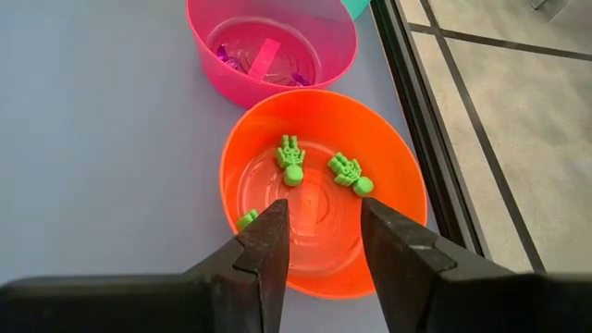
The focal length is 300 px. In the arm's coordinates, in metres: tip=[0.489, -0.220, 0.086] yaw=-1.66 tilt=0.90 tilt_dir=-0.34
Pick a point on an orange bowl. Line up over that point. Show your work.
Orange bowl: pixel (323, 190)
Where the gripper would land: (270, 261)
Gap right in the picture ~ 0.034 m
Gap up in the picture ~ 0.047 m
Picture right, in the arm's axes = (cos(yaw), sin(yaw)) = (cos(-1.66), sin(-1.66)) = (-0.089, -0.996)
Picture up, in the arm's axes = (-sin(yaw), cos(yaw)) = (0.996, -0.089)
Move = gap right * picture right + gap up * picture up = 0.034 * (-0.089, -0.996) + 0.047 * (0.996, -0.089) = (0.044, -0.038) m
New position = tip + move = (0.489, -0.220) + (0.044, -0.038) = (0.533, -0.258) m
Distance to move = sqrt(0.044**2 + (-0.038)**2) = 0.058 m
Lined up before moving (within 0.02 m)? 0.058 >= 0.02, so no
